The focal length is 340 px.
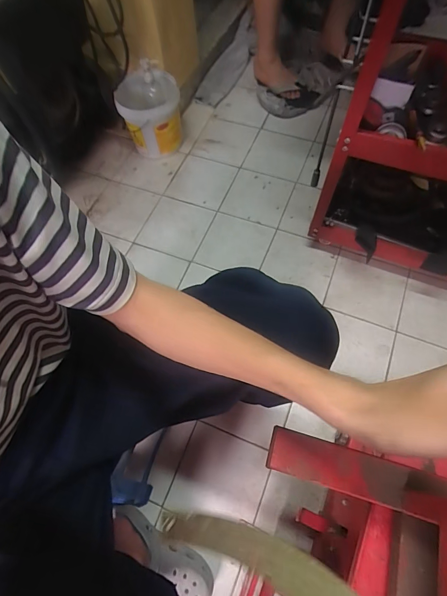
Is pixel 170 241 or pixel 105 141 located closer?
pixel 170 241

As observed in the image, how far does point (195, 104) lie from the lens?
138.0cm

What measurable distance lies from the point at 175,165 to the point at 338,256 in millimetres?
660

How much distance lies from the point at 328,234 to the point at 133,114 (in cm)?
71.6

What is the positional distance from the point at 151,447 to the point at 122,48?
1216 mm

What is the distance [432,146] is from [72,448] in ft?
2.590

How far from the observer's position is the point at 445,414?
0.172 metres

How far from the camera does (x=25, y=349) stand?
1.251ft

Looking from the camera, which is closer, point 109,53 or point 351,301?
point 351,301

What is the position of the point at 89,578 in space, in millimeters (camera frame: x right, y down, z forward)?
(-151, 317, 386)

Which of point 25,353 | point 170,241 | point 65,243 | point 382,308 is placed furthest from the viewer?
point 170,241

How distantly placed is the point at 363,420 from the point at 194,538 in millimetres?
125

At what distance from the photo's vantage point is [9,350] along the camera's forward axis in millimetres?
362

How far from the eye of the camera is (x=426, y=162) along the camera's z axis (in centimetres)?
66.6

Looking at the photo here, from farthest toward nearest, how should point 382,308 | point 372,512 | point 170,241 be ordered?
point 170,241 > point 382,308 > point 372,512

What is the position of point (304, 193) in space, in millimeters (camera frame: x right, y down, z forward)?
(266, -344, 1129)

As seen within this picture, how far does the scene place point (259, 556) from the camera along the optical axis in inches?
7.17

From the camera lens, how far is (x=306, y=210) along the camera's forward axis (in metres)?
1.109

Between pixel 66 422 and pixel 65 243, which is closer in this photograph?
pixel 65 243

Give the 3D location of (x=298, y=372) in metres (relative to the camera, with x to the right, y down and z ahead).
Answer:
(0.054, 0.054, 0.247)

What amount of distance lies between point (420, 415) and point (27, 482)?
465 mm

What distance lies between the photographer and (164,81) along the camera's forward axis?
113.2 cm

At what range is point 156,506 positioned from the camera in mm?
771
